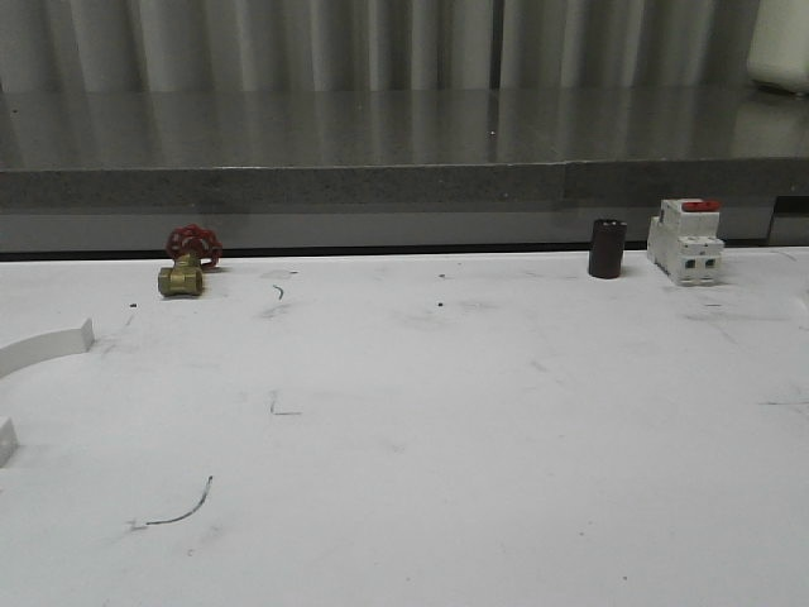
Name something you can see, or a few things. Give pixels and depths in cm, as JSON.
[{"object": "white half pipe clamp", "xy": [14, 357], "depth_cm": 45.0}, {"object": "grey stone counter", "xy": [124, 170], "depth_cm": 62.4}, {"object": "dark brown cylindrical coupling", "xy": [608, 237], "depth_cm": 57.5}, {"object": "white container background", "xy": [779, 41], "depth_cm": 101.4}, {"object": "brass valve red handwheel", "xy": [194, 249], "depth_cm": 60.0}]
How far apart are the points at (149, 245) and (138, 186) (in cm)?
7.0
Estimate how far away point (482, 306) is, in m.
0.55
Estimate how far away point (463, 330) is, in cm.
50.6
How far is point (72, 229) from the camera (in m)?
0.66
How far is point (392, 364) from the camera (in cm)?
46.1
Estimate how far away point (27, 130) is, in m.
1.25
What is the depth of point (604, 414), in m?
0.40
